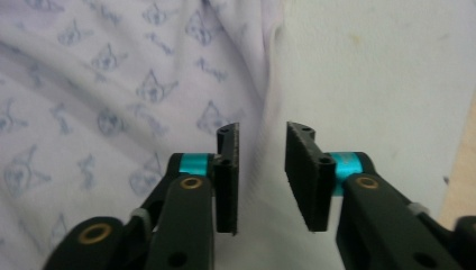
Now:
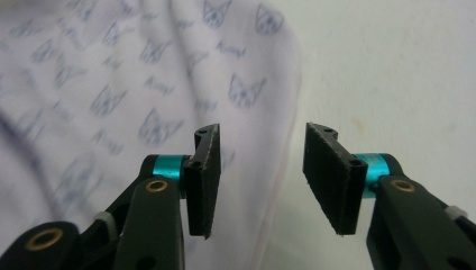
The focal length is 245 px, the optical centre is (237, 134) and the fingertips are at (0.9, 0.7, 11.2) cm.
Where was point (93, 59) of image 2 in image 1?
[92, 12]
